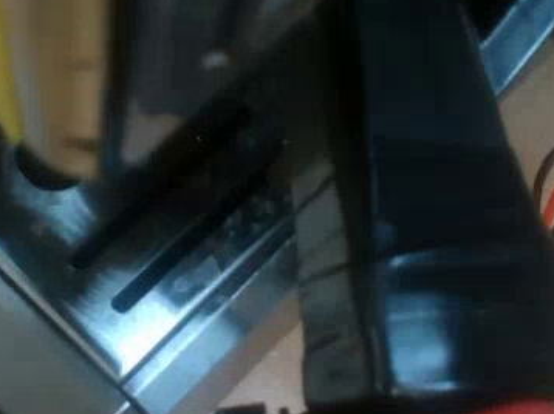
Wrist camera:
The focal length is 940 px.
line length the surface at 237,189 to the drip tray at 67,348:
6 cm
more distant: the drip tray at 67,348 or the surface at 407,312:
The drip tray at 67,348
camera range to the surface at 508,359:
9 cm
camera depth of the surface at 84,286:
23 cm
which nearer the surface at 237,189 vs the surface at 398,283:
The surface at 398,283
